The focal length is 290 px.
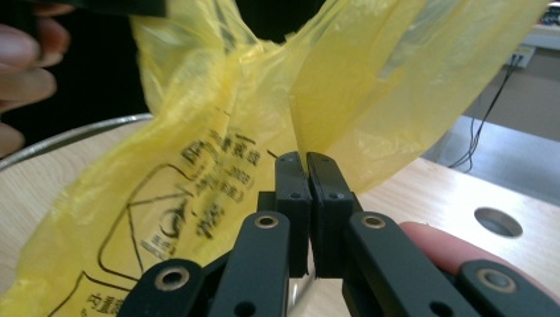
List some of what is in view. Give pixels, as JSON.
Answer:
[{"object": "outlined emblem", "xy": [192, 204]}]

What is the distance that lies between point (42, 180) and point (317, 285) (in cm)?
37.2

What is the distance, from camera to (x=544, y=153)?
5.852 ft

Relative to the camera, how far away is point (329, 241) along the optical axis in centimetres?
8.0

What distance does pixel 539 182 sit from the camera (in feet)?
5.048

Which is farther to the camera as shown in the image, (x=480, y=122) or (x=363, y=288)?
(x=480, y=122)

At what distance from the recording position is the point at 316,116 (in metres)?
0.117

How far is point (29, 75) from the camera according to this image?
154 mm

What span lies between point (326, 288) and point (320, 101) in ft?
0.689

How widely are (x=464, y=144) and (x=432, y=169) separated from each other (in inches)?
65.00

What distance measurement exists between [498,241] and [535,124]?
1.258m

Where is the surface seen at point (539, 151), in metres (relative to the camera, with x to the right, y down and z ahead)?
(1.662, -0.052, 1.811)

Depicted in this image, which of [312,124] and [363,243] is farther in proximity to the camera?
[312,124]

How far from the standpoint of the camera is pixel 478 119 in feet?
4.371

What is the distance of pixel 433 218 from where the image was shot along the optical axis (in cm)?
34.5

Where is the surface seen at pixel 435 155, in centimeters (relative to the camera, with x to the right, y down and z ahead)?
(89.8, -2.4, 163.6)

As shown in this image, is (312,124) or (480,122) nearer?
(312,124)

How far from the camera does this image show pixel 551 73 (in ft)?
3.686
